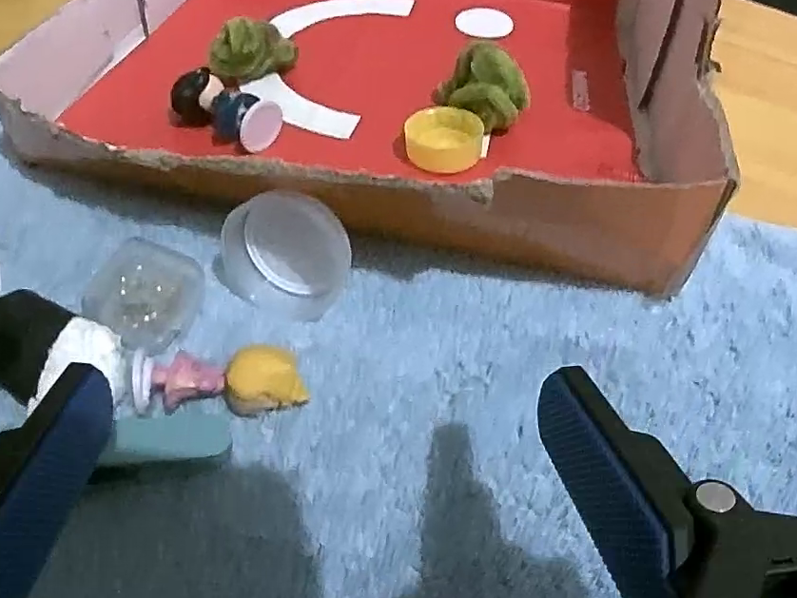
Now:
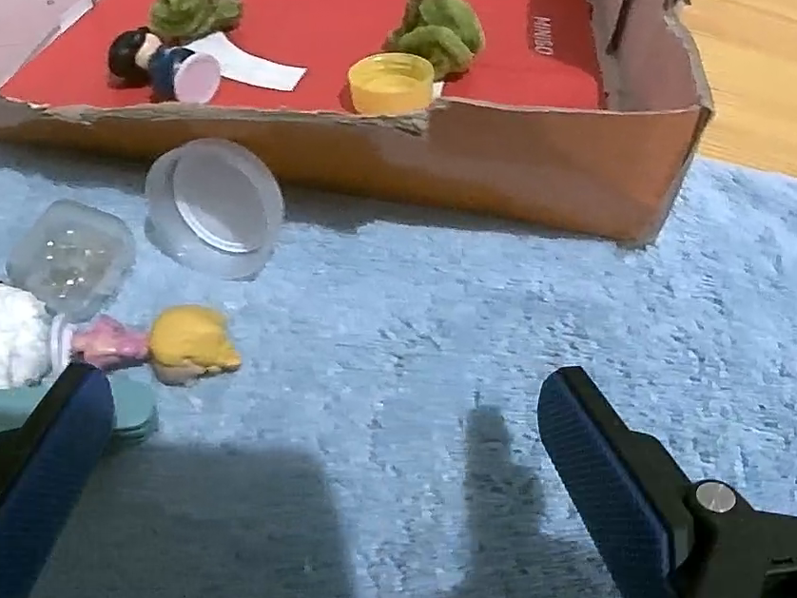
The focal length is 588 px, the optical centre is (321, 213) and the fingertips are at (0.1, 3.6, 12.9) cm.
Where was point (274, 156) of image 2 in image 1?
[341, 208]
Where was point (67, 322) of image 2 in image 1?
[145, 357]
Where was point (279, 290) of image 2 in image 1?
[341, 331]
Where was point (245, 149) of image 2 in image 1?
[319, 202]
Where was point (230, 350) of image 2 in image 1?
[301, 387]
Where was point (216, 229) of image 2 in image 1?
[284, 273]
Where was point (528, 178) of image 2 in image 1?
[569, 237]
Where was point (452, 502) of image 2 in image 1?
[498, 525]
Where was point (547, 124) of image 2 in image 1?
[591, 193]
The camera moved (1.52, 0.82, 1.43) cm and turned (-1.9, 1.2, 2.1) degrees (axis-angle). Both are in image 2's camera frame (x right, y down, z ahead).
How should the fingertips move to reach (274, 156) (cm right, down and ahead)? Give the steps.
Match in image 1: (341, 208)
Lens distortion: small
Without the rotation = (341, 208) rotated by (1.9, -1.2, -2.1) degrees = (328, 188)
Parallax in x = 328 - 274 = 54 px
Pixels from centre = 328 - 321 = 7 px
Depth = (focal length * move right - pixels from centre * move ahead) / parallax = (588 * 1.52 - 7 * 1.43) / 54 = (893.76 - 10.01) / 54 = 883.75 / 54 = 16.4 cm
Right of the camera = (x - centre x) * depth / focal length = (274 - 321) * 16.4 / 588 = -1.3 cm
Down from the camera = (y - centre y) * depth / focal length = (156 - 213) * 16.4 / 588 = -1.6 cm
Offset = (right, down, depth) - fingertips = (-1.3, -1.6, 16.4) - (0.1, 3.6, 12.9) = (-1.4, -5.2, 3.5) cm
Between the fingers? no
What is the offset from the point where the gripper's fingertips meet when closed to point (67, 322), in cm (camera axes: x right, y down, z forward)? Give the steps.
Match in image 1: (145, 357)
Lens distortion: too large to triangulate
Depth by eye ≈ 14.2 cm
Right of the camera ≈ -6.7 cm
Down from the camera ≈ 2.9 cm
Offset = (right, down, depth) - fingertips = (-6.7, 2.9, 14.2) - (0.1, 3.6, 12.9) = (-6.8, -0.7, 1.3) cm
Between the fingers? no
